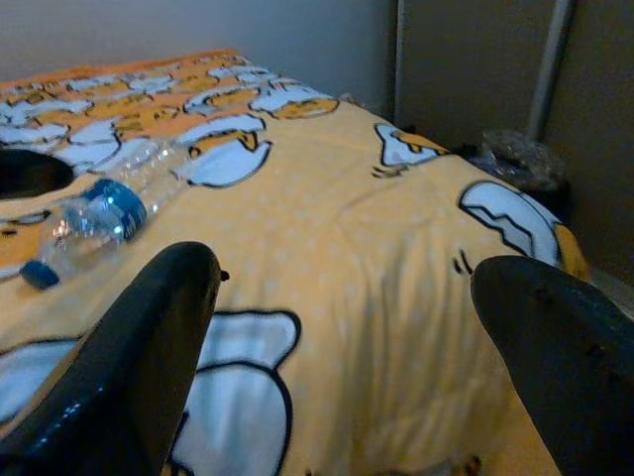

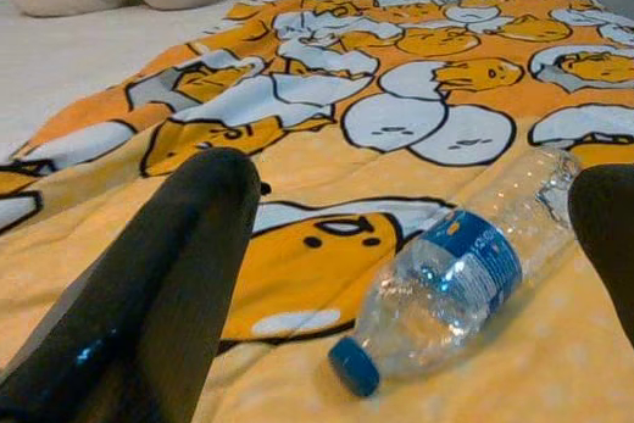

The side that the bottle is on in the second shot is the right.
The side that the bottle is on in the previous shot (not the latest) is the left.
